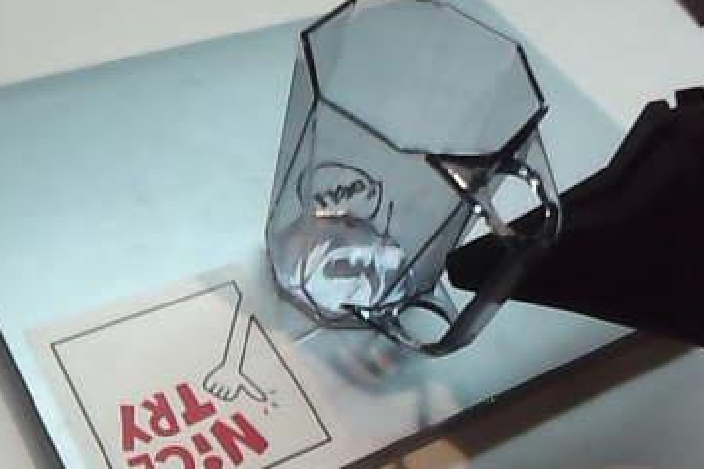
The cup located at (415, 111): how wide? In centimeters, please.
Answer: Close to 9.2 cm.
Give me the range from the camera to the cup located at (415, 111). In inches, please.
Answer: It's about 12.3 in away.
